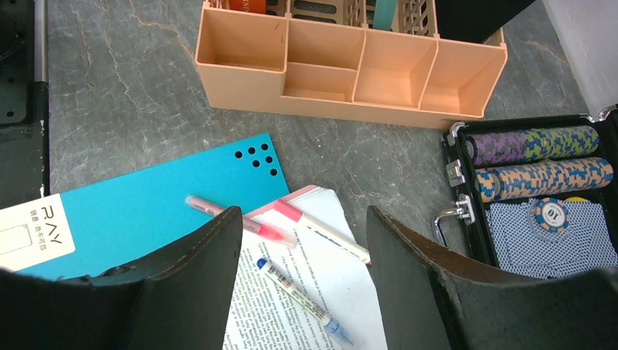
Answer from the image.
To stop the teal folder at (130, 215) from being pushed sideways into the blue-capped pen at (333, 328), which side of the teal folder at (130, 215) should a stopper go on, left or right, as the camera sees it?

Right

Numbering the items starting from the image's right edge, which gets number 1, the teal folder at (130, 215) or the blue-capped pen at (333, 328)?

The blue-capped pen

